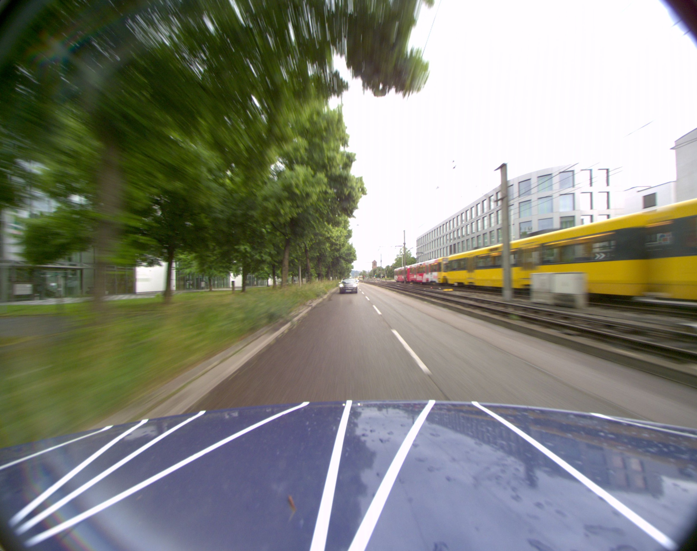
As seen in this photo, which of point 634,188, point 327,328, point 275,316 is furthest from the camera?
point 634,188

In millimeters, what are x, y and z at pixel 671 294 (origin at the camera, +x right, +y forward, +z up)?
(10220, 7790, -526)

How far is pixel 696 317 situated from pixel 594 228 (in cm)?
423

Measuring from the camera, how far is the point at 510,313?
31.2 feet

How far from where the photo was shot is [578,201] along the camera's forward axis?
37.6 m

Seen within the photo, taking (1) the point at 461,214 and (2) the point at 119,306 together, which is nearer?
(2) the point at 119,306

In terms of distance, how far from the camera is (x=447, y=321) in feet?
27.8

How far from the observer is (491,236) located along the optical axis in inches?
1953

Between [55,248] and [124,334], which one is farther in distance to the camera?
[55,248]

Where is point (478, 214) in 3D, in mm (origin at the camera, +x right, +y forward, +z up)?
(28717, 54480, 14124)

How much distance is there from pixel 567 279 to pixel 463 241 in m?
57.1

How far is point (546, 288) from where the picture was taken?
10.7 meters

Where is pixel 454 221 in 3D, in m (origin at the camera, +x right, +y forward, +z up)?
(28.85, 67.26, 15.56)

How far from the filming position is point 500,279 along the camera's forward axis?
661 inches

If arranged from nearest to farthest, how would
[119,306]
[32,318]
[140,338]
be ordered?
[140,338]
[32,318]
[119,306]

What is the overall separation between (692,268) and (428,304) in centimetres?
874

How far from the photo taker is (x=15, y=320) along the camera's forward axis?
429 inches

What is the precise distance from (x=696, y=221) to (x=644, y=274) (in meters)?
2.74

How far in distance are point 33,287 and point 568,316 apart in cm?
4074

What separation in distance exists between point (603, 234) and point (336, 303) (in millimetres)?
12768

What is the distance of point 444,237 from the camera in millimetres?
74668

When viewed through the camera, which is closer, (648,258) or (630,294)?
(648,258)

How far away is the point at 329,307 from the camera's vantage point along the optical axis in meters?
13.4
